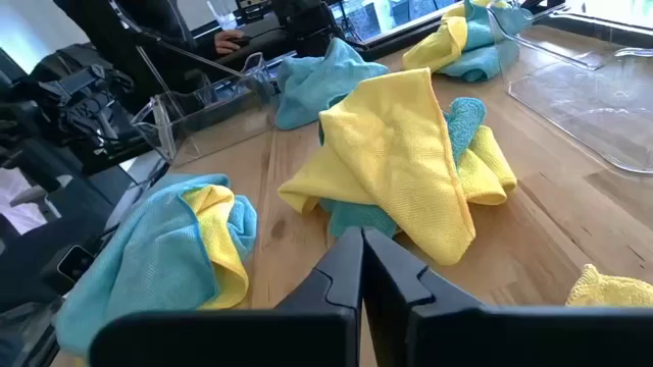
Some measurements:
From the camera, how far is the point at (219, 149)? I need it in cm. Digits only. 62.3
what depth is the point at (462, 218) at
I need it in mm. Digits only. 235
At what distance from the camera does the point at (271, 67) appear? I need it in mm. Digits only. 727
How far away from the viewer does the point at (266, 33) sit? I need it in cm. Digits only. 71.8
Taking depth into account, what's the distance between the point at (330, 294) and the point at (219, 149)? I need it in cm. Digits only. 60.6
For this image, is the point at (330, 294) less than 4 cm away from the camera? No
